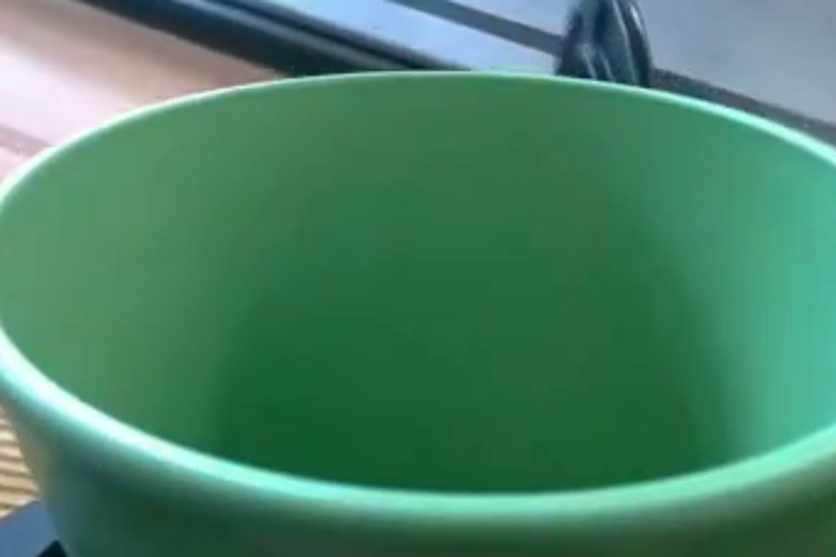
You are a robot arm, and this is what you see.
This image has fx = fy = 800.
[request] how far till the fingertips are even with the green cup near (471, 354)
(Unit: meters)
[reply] 0.012 m more.
